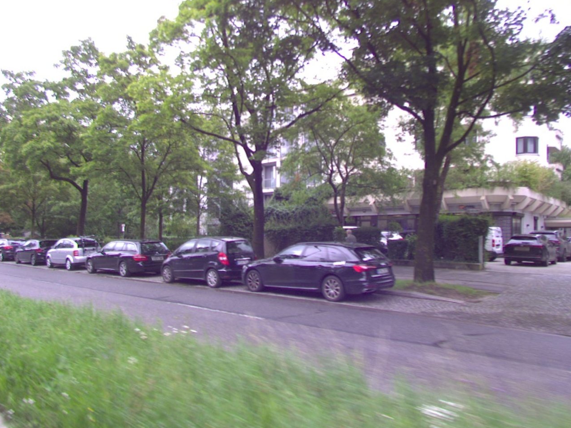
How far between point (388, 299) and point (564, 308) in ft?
12.9

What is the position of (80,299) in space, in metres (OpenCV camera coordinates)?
(-5.07, 2.06, 11.05)

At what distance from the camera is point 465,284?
1394cm

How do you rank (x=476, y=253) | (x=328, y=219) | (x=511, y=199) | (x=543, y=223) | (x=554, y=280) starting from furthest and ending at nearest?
(x=543, y=223)
(x=511, y=199)
(x=328, y=219)
(x=476, y=253)
(x=554, y=280)

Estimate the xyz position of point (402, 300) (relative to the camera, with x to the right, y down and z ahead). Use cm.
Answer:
(302, 216, 1149)

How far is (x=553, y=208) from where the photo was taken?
32.6m

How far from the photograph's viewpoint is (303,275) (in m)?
11.7

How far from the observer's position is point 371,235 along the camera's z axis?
71.5 feet

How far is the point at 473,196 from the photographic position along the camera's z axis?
90.2 feet

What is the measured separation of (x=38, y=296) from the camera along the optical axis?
37.5ft

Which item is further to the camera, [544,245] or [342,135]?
[342,135]

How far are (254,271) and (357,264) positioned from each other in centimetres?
343

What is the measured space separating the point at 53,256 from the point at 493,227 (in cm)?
2087

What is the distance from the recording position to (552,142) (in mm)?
38056

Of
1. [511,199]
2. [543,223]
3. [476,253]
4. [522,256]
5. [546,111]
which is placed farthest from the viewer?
[543,223]

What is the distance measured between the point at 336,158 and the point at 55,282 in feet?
44.7

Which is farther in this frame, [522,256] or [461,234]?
[522,256]

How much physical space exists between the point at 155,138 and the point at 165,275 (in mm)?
7987

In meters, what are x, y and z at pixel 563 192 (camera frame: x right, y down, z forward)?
(21.40, -1.61, 34.62)

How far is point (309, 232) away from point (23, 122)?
16324mm

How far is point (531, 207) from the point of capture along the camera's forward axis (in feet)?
95.8

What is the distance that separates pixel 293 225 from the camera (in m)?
25.0

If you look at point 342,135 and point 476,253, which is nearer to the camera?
point 476,253
